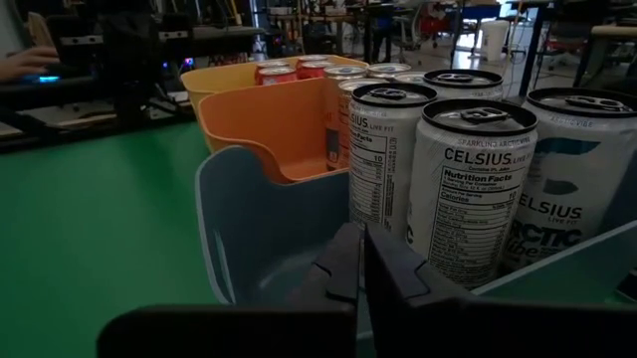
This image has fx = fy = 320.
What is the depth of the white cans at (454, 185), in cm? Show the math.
True span ≈ 5.6 cm
Opposite edges: (412, 173), (517, 204)
Span in the image = √((517 - 412)² + (204 - 173)²) = 109 px
Depth = focal length · true span / span in the image = 320 · 5.6 / 109 = 16.4 cm
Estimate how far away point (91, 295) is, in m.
0.279
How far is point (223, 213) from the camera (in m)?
0.234
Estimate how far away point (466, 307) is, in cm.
3.8
